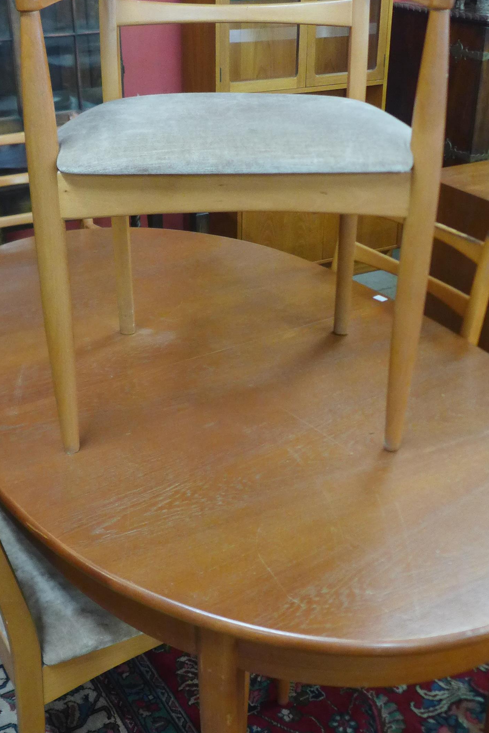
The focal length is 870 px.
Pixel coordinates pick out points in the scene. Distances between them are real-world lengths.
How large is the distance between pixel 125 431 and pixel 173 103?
1.56ft

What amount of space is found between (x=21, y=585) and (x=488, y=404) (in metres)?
0.70

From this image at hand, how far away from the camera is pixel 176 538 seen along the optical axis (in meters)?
0.94

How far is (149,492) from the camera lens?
40.4 inches

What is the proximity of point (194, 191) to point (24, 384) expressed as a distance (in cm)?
41

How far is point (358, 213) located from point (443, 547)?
419 mm

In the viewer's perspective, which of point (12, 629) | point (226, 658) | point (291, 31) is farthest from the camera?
point (291, 31)

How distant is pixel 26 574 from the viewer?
4.09 feet

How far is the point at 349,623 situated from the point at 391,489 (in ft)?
0.77

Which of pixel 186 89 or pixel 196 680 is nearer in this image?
pixel 196 680

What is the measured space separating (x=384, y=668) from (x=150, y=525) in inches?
11.4

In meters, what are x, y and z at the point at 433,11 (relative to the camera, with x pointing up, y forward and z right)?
(0.40, 0.98, 0.21)

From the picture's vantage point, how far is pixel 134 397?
1.23 metres

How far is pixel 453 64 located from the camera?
3490 millimetres

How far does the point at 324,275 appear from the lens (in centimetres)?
163

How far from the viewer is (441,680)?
1.55m

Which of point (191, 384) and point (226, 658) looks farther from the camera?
point (191, 384)

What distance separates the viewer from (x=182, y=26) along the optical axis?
3234mm

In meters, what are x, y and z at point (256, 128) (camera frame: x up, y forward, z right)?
(0.30, 1.09, 0.01)

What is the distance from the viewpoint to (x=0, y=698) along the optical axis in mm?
1544

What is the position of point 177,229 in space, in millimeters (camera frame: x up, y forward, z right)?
(365, 2342, -180)

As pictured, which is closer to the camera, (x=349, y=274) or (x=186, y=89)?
(x=349, y=274)

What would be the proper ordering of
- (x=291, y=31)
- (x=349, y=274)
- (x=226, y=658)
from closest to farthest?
(x=226, y=658) < (x=349, y=274) < (x=291, y=31)
